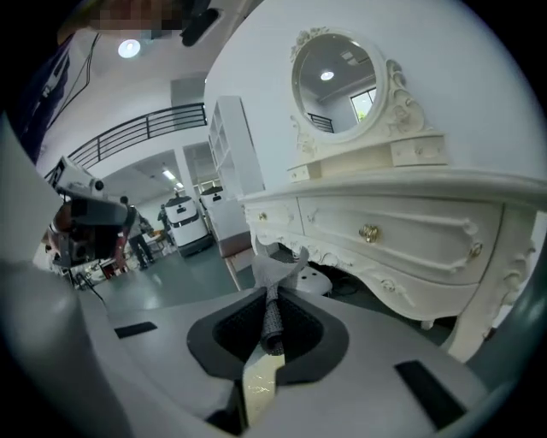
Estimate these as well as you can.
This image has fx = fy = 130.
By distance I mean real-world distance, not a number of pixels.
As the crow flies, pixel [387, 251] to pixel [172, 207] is 2.52 m.
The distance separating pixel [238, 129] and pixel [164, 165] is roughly 3.14 m.
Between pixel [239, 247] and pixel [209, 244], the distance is 1.64 m.
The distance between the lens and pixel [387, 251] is 0.16 m.
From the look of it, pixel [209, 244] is 2.21 m from the camera.
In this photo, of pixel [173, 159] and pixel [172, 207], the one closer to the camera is pixel [172, 207].
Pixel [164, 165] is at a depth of 2.75 m.
